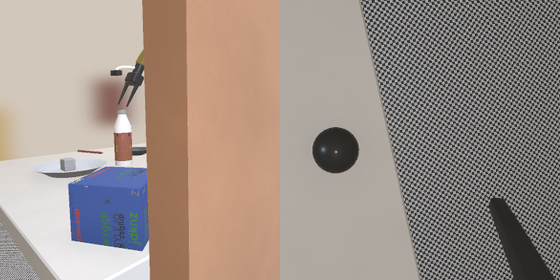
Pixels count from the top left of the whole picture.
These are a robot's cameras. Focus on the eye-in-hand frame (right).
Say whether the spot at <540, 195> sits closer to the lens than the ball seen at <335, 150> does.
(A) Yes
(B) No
(B)
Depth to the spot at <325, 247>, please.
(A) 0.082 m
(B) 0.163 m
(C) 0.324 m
(C)
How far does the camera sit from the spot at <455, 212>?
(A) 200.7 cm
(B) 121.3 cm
(B)
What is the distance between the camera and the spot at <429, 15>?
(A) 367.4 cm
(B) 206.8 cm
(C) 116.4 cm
(C)
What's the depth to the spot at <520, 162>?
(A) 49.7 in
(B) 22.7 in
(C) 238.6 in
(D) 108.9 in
(A)
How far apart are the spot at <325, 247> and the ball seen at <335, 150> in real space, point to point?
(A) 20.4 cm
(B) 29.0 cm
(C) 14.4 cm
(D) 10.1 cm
(D)
